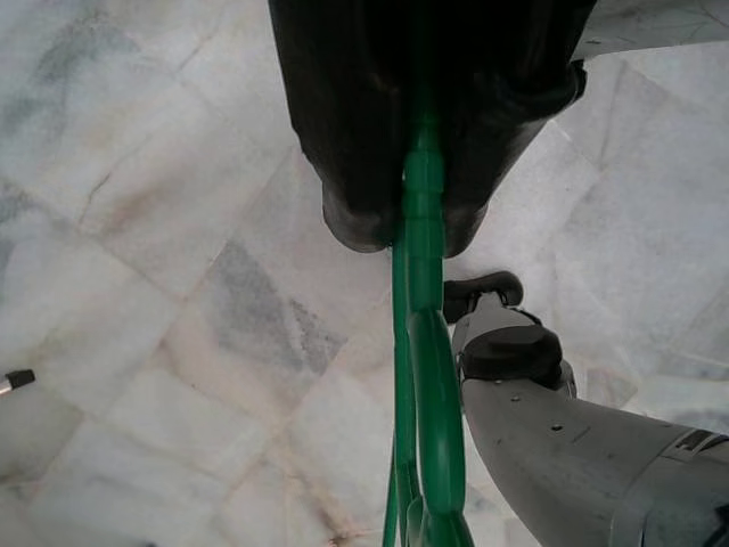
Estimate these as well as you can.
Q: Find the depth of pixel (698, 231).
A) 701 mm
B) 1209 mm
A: A) 701 mm
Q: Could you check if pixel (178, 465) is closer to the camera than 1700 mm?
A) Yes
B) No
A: A) Yes
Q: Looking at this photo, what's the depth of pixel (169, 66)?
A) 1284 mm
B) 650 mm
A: B) 650 mm
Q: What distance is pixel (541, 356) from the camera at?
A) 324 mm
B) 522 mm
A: A) 324 mm
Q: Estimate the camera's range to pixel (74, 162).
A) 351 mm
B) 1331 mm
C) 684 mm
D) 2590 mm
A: C) 684 mm
